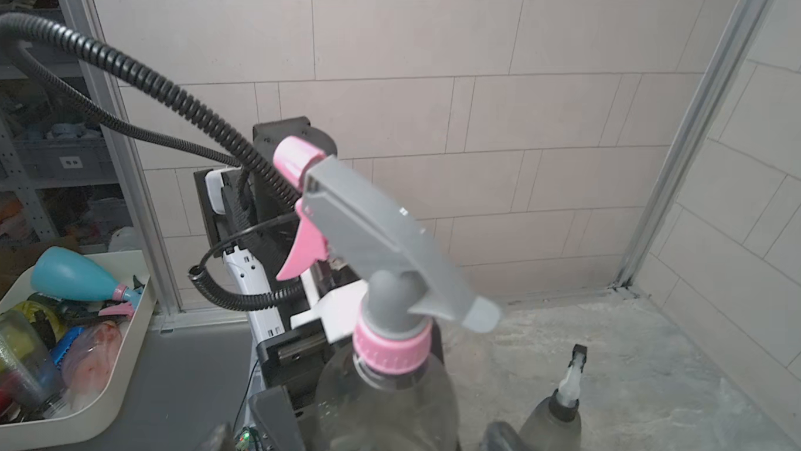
What's the distance to the grey-and-pink spray nozzle at pixel (354,220) from the camera position (centimeters)?
around 13.4 cm
how much sideways and how much vertical for the gripper to target the grey-and-pink spray nozzle at pixel (354,220)
Use centimeters.
0.3 cm to the left, 2.6 cm up
